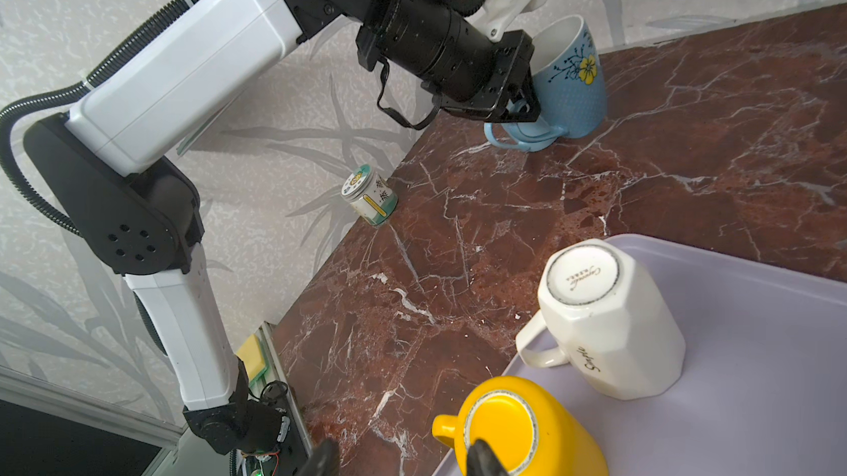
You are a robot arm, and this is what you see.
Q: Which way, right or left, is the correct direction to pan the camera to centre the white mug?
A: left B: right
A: B
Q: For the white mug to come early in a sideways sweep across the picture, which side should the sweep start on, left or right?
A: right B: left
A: A
